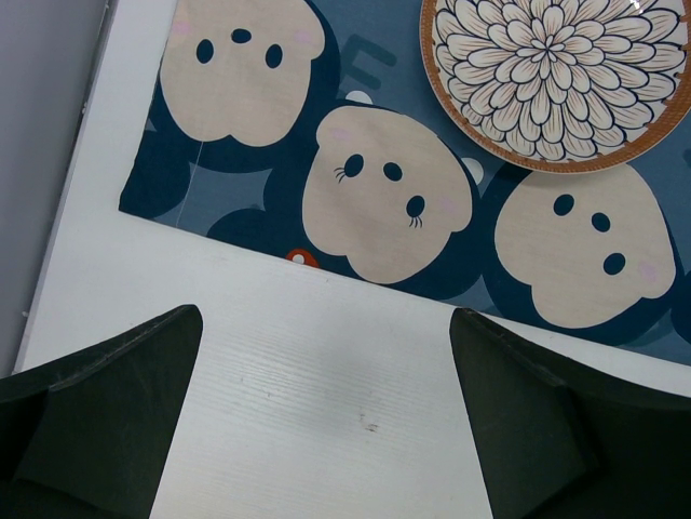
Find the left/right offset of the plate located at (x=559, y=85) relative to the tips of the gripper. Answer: 172 mm to the right
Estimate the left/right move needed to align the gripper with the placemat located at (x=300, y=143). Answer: 28 mm to the left
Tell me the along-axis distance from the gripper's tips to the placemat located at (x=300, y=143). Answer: ~203 mm
